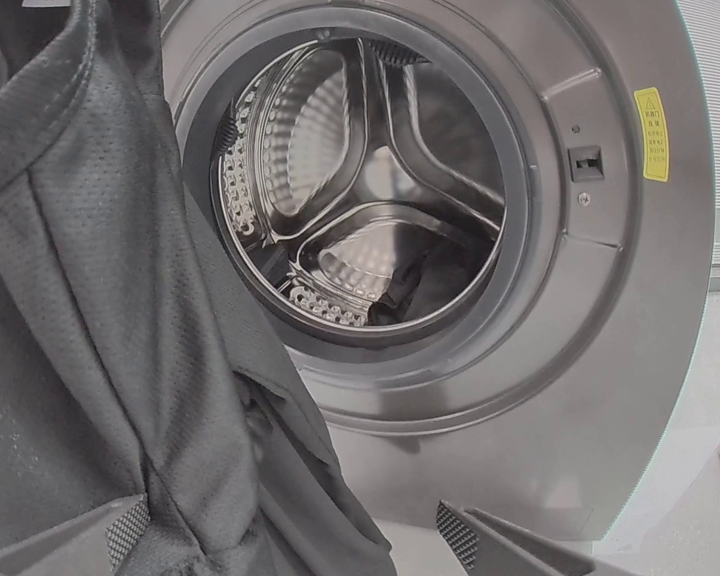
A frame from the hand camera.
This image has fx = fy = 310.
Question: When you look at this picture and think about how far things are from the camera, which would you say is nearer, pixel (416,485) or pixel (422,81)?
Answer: pixel (416,485)

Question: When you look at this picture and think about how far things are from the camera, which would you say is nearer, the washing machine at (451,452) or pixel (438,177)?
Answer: the washing machine at (451,452)

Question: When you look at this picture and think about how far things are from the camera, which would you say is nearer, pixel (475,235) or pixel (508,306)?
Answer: pixel (508,306)

